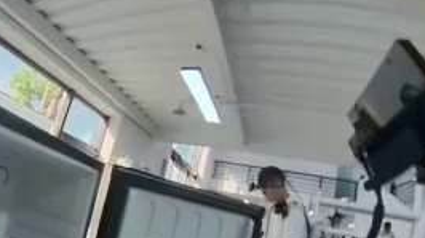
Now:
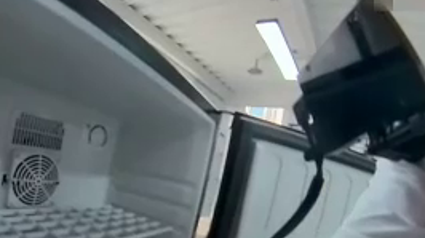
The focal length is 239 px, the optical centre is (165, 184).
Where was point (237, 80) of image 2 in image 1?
[163, 119]
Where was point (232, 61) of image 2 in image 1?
[159, 101]
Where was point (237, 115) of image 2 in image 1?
[115, 166]
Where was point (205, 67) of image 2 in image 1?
[135, 104]
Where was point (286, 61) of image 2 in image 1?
[207, 105]
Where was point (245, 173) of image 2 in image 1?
[120, 215]
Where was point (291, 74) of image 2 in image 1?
[212, 116]
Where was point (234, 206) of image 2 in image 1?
out of view
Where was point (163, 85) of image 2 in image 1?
[37, 148]
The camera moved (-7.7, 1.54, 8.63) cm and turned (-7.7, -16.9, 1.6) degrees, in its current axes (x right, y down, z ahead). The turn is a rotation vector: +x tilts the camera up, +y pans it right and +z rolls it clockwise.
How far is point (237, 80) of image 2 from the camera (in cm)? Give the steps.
In image 1: (163, 119)
Lens distortion: too large to triangulate
Depth ≈ 380.9 cm
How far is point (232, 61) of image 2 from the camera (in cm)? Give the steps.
In image 1: (159, 101)
Lens distortion: too large to triangulate
Depth ≈ 318.4 cm
